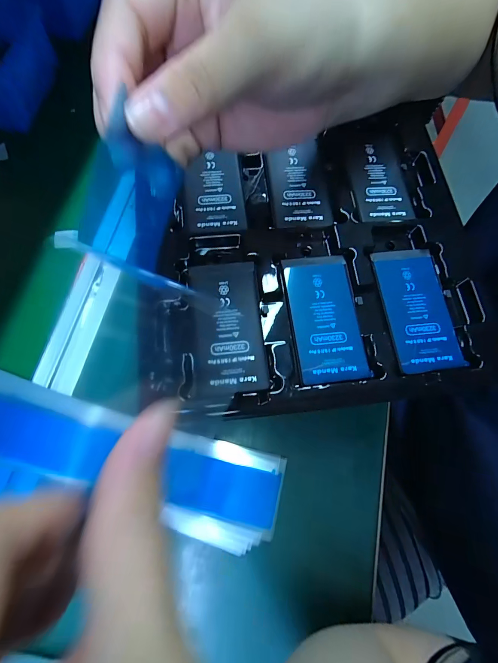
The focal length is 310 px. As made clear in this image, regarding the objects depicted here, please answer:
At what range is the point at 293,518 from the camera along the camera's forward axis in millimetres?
279

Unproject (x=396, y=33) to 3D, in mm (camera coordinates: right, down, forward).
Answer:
(75, -152, 157)

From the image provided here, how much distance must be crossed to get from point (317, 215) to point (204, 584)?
30.4cm

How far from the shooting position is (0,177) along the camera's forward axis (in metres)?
0.369

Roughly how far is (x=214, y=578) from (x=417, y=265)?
11.53 inches

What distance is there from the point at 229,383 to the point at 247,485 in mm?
140

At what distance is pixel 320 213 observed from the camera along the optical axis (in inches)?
8.71

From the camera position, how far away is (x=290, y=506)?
0.284 meters

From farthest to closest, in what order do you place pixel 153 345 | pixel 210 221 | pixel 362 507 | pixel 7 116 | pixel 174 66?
pixel 7 116 → pixel 362 507 → pixel 210 221 → pixel 153 345 → pixel 174 66

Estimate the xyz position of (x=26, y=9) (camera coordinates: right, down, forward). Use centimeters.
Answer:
(-25.6, -37.2, 35.6)

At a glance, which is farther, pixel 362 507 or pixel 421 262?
pixel 362 507

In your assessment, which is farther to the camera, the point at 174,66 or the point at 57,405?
the point at 57,405

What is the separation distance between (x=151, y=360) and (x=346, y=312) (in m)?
0.127

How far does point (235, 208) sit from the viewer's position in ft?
0.717

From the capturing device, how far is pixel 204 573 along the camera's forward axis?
0.837 feet

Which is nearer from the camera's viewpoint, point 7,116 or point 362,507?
point 362,507

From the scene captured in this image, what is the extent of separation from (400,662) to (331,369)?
190 mm

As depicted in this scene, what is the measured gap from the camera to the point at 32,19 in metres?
0.362

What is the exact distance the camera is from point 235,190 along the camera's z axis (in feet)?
0.731

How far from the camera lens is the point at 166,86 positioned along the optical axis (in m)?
0.109

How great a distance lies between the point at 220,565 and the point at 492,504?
0.207 m

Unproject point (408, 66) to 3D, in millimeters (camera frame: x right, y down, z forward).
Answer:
(95, -157, 183)

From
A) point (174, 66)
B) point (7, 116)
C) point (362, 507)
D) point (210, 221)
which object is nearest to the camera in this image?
point (174, 66)
